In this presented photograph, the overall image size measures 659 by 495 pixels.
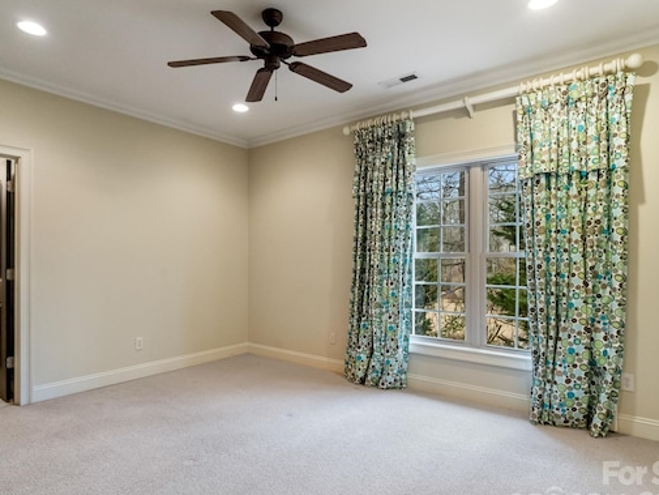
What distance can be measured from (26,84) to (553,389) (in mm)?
4762

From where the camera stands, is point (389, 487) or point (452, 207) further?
point (452, 207)

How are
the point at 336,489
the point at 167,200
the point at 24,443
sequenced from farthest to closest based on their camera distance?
the point at 167,200 > the point at 24,443 > the point at 336,489

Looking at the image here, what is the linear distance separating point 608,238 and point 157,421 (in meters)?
3.46

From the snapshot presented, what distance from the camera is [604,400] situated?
108 inches

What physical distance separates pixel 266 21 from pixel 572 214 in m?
2.41

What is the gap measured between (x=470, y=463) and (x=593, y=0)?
2793 millimetres

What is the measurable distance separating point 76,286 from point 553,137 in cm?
412

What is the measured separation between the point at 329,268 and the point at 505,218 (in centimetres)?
183

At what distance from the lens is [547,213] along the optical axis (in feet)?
9.90

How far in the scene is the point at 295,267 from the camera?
4733 millimetres

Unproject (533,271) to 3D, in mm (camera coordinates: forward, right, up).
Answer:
(3054, 1506, -176)

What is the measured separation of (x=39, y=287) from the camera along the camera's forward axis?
339 cm

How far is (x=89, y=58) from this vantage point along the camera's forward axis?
9.92ft

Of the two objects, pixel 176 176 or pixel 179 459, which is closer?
pixel 179 459

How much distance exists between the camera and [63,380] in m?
3.51

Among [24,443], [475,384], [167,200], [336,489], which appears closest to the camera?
[336,489]

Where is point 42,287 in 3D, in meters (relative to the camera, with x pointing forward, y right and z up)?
(3.40, -2.45, -0.35)

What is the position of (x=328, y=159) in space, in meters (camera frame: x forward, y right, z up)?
(4.47, -0.02, 0.95)

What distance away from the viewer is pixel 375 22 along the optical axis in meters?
2.65

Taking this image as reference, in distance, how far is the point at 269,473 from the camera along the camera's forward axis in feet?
7.41

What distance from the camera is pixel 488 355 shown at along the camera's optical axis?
3.38 m

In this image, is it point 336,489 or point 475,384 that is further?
point 475,384
